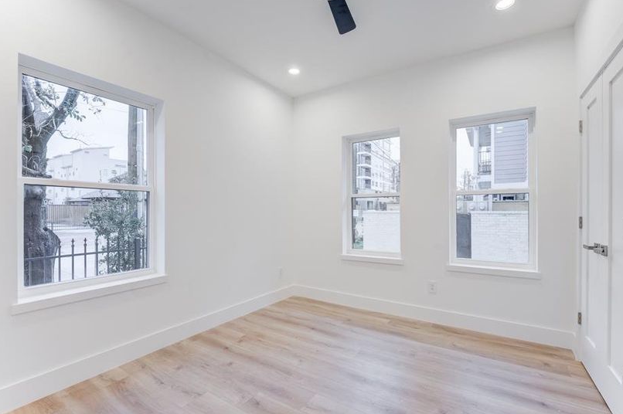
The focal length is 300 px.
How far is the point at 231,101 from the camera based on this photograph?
3.37 m

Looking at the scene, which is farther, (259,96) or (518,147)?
(259,96)

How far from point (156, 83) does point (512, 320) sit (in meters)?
3.94

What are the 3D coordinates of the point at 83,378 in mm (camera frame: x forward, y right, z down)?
(2140, -1627, 1231)

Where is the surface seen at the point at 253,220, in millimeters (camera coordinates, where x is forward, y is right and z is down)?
(3666, -700, 170)

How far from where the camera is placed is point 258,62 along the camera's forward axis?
3348mm

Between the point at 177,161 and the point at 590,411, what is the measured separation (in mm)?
3539

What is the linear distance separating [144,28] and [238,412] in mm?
3033

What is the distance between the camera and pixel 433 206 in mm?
3182

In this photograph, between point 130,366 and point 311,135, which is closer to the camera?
point 130,366

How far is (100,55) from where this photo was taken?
2.33 metres

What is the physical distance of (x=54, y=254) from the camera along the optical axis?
2.18 metres

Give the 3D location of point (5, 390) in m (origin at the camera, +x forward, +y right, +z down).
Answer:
(1.82, -1.84, 1.11)

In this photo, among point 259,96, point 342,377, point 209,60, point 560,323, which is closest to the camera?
point 342,377

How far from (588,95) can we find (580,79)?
30cm

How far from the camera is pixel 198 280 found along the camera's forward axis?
298cm

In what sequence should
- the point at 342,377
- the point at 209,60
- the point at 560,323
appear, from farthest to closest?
the point at 209,60 > the point at 560,323 > the point at 342,377

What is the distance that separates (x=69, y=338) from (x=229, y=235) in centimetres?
158

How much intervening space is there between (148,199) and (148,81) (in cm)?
102

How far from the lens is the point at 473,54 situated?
3016 millimetres

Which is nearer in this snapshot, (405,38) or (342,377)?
(342,377)

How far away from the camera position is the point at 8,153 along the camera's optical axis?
189cm

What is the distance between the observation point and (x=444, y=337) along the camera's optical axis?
2.78 metres
